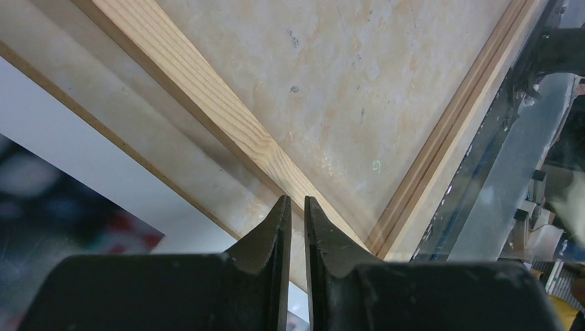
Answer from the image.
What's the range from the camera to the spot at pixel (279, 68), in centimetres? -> 15.5 cm.
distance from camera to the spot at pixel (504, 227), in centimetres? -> 73.3 cm.
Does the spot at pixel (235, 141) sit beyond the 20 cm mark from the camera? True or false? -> False.
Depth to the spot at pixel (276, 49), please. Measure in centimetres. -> 15.1 cm.
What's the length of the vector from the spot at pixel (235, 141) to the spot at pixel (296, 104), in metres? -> 0.053 m.
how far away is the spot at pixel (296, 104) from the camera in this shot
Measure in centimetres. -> 17.0 cm.
